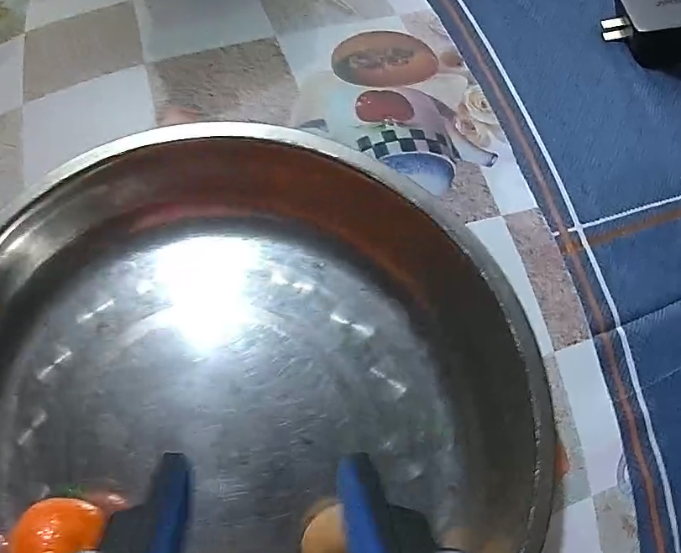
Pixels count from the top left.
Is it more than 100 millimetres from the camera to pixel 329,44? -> Yes
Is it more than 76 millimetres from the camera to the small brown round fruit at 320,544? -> Yes
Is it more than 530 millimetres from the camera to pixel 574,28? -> No
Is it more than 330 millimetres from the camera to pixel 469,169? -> No
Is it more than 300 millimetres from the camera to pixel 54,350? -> No
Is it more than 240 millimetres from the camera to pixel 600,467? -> No
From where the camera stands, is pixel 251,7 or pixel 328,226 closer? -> pixel 328,226
